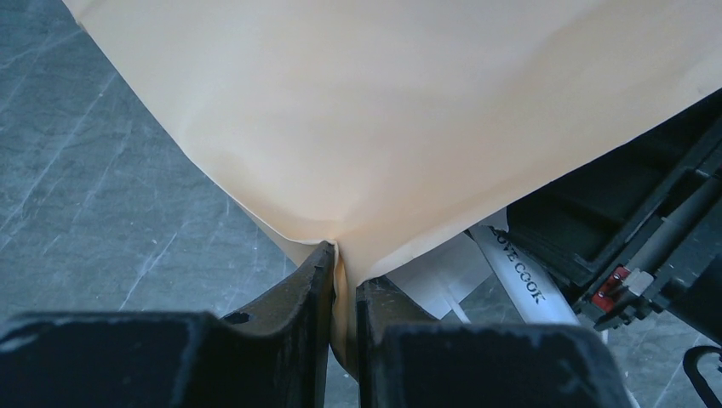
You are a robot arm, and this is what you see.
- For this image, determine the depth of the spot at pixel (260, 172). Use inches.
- About 8 inches.
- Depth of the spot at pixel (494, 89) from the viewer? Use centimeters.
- About 19 centimeters.
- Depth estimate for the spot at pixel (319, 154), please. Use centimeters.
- About 20 centimeters.
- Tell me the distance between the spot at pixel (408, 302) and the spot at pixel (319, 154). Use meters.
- About 0.13 meters.
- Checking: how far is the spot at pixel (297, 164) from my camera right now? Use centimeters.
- About 20 centimeters.
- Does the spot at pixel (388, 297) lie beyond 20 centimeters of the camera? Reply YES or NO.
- NO.
